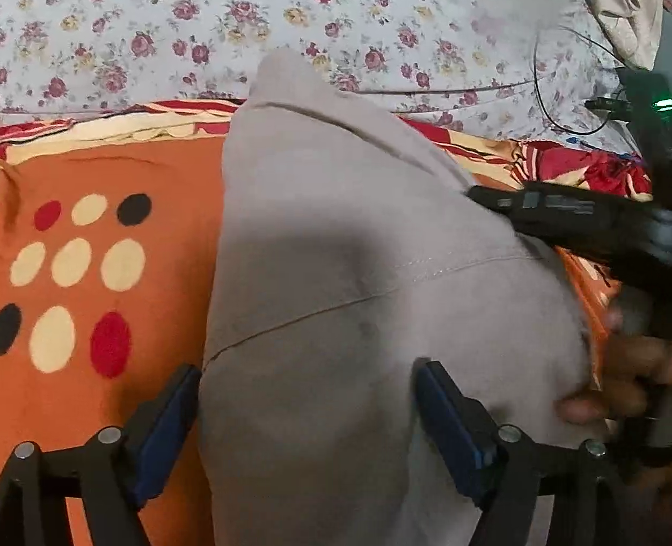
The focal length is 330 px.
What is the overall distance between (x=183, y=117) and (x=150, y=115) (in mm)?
38

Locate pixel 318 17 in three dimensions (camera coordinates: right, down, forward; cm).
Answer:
(-1.4, -28.2, 28.6)

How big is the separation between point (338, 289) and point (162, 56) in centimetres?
32.4

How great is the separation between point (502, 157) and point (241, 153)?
386 millimetres

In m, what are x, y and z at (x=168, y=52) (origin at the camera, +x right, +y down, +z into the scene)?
(-0.167, -0.230, 0.254)

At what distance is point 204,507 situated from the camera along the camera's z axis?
0.356 ft

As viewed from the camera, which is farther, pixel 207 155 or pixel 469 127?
pixel 469 127

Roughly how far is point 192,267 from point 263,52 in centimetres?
25.5

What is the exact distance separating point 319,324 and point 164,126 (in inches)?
10.94

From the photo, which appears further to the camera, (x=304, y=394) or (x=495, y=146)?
(x=495, y=146)

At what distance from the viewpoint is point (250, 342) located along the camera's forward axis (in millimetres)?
97

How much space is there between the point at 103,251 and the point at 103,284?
26 mm

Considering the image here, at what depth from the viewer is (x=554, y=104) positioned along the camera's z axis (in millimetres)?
428

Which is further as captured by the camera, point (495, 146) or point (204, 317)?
point (495, 146)

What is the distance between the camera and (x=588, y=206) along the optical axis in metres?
0.108

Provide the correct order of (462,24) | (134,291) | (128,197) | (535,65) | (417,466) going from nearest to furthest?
(417,466), (134,291), (128,197), (462,24), (535,65)

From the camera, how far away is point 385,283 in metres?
0.117

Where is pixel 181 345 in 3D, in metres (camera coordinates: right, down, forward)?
(-0.075, 0.035, 0.147)

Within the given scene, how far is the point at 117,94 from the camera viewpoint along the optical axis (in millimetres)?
258

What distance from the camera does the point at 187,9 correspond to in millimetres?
239

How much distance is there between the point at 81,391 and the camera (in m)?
0.115

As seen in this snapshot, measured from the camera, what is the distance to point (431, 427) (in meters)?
0.090

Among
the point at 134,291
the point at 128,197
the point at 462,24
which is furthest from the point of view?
the point at 462,24
